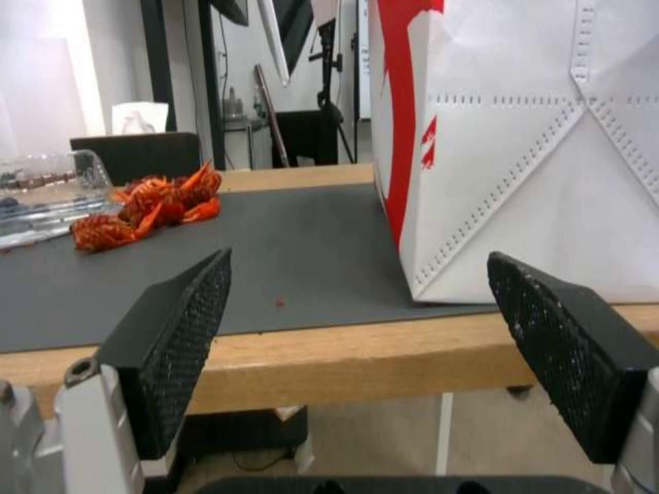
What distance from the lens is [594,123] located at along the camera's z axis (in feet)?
0.573

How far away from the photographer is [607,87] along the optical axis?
0.170 meters

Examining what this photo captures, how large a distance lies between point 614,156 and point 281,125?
2.822 metres

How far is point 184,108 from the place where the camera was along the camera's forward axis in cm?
113.5

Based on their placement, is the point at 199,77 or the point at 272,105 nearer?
the point at 199,77

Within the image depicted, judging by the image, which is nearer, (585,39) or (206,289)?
(206,289)

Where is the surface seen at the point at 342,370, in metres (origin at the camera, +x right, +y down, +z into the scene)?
(0.006, 0.050, 0.181)

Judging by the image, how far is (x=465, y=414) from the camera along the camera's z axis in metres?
1.286

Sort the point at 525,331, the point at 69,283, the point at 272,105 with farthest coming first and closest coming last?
the point at 272,105, the point at 69,283, the point at 525,331

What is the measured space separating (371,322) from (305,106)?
2.699m

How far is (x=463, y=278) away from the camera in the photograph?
20.5 cm

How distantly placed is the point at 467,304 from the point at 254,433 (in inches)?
44.38

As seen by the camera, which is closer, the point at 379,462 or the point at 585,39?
the point at 585,39

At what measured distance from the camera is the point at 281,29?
4.079ft

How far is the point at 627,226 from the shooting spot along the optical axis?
18.6 cm

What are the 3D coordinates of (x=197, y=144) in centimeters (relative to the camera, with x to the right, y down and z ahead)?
(-30.9, -17.7, 75.9)

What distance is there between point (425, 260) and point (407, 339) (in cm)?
3.8

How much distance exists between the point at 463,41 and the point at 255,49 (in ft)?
9.182

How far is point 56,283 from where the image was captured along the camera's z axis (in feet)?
0.983

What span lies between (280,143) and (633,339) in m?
2.611

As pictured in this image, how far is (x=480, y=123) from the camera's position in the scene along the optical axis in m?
0.179

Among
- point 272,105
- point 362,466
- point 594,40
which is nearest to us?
point 594,40

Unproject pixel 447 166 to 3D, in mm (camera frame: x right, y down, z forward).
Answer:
(65, -34, 187)
